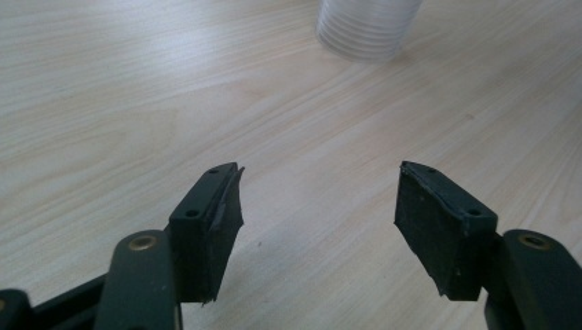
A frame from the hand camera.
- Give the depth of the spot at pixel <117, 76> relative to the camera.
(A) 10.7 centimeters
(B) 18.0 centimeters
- B
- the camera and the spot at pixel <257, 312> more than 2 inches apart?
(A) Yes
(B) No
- A
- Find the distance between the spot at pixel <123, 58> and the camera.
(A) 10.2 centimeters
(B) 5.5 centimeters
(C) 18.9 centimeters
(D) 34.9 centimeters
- C
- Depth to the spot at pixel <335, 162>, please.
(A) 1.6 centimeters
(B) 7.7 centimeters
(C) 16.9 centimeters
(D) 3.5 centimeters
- C
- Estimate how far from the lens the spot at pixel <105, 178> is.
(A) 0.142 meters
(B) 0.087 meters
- A
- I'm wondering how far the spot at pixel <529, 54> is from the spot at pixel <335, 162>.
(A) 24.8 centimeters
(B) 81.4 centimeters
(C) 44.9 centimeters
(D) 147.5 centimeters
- A
